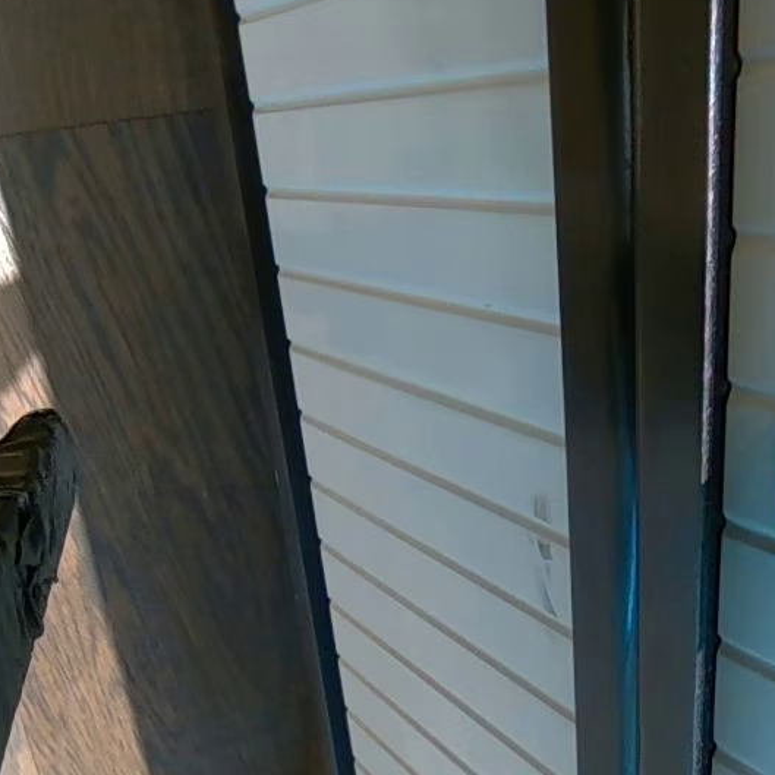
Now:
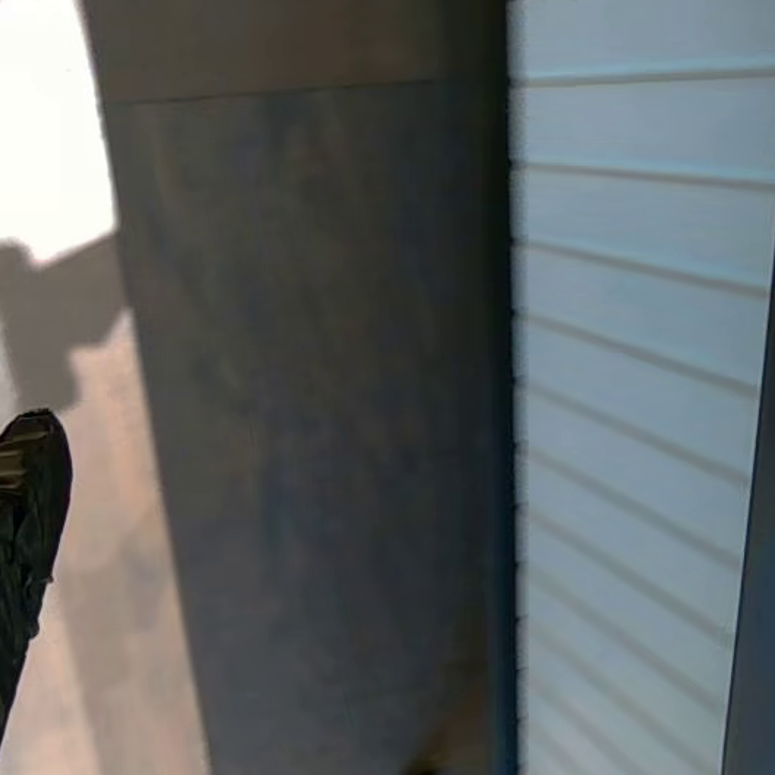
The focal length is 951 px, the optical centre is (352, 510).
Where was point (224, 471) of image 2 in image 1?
hidden
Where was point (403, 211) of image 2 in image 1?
[194, 244]
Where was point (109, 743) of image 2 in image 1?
out of view
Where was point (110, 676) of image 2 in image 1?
out of view
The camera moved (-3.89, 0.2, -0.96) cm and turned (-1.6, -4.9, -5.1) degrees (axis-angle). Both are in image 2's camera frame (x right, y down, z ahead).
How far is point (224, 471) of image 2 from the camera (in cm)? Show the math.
Match in image 1: hidden, so can't triangulate
Depth ≈ 37.7 cm
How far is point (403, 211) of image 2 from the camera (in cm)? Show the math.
Match in image 1: (194, 244)
Lens distortion: small
Corrected for the turn = (194, 244) rotated by (1.6, 4.9, 5.1) degrees = (301, 208)
Shift in x = 301 - 403 = -102 px
Pixels from centre = 301 - 352 = -51 px
Depth = (focal length × move right - pixels from centre × move ahead) / shift = (951 × (-3.89) - (-51) × (-0.96)) / (-102) = (-3699.39 - 48.96) / (-102) = -3748.35 / (-102) = 36.7 cm
